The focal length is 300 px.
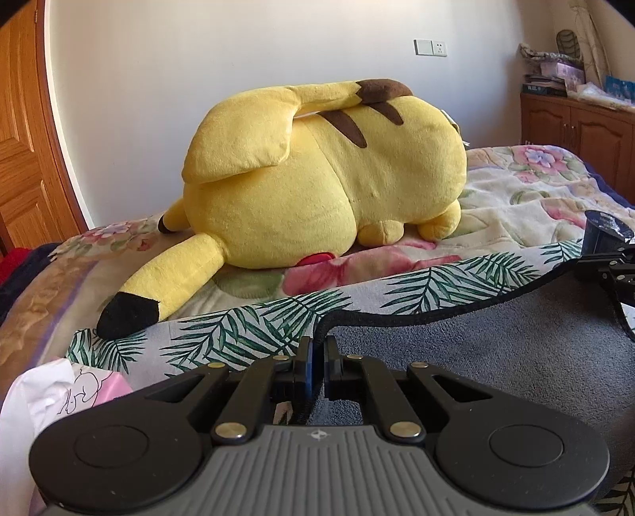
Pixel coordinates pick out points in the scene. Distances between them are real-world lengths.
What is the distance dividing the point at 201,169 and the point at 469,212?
1.280 ft

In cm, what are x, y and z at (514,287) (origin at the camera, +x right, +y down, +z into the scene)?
(18.6, 1.2, 24.0)

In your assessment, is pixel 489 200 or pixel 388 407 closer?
pixel 388 407

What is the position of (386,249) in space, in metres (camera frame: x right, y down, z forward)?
(0.080, -0.031, 0.354)

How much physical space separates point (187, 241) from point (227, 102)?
6.70 inches

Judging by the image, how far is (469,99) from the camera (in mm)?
1187

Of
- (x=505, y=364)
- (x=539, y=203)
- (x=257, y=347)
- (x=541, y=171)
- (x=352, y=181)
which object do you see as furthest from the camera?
(x=541, y=171)

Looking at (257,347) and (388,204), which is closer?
(257,347)

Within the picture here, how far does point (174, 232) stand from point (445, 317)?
475 mm

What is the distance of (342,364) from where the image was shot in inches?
4.19

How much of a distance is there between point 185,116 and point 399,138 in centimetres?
119.0

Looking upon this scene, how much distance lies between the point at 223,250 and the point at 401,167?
0.23 metres

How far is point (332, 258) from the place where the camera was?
352 millimetres

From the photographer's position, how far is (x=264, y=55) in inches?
39.80

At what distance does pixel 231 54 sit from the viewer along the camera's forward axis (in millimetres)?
981

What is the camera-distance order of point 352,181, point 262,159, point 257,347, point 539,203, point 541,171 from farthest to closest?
point 541,171 → point 539,203 → point 352,181 → point 262,159 → point 257,347

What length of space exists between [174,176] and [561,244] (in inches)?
57.68

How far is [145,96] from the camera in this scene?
3.294ft

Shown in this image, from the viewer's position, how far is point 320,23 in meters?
0.95

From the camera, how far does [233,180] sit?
29.3 cm

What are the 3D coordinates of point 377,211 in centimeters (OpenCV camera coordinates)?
(7.0, -7.8, 35.2)

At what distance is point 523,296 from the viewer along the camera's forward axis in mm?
220

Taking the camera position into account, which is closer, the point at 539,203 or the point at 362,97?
the point at 362,97
